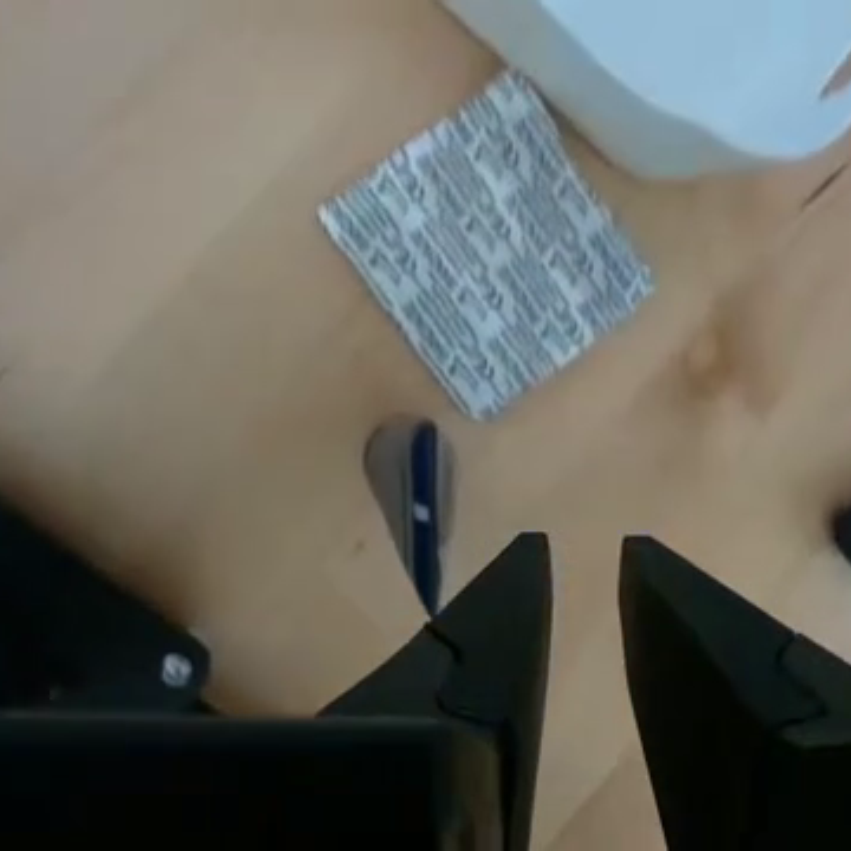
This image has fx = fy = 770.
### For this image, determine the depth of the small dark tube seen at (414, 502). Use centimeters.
Roughly 26.1 centimeters.

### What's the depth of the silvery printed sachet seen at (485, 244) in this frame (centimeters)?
Around 25.9 centimeters.

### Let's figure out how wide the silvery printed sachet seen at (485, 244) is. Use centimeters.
Just about 8.0 centimeters.

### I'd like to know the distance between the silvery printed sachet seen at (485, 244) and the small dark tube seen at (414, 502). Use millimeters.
I'd say 91 millimeters.

